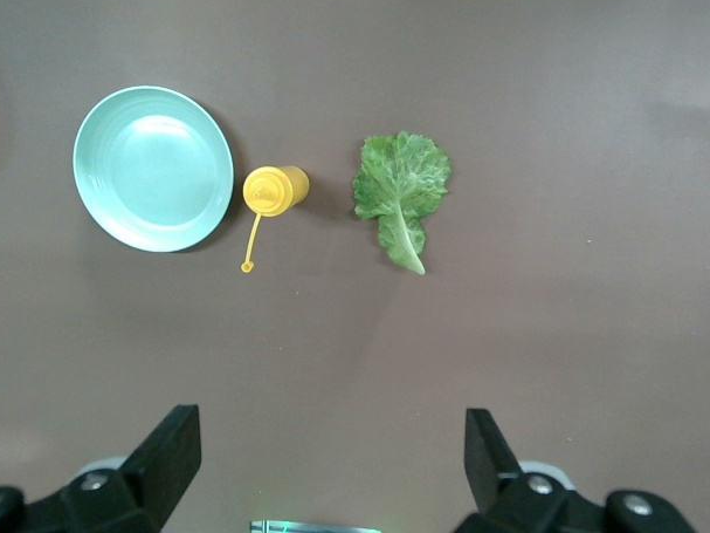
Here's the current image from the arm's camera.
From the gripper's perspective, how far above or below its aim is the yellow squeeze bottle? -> 8.9 centimetres up
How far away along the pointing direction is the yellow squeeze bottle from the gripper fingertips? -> 27.0 centimetres
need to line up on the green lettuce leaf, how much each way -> 5.4 centimetres right and 9.5 centimetres up
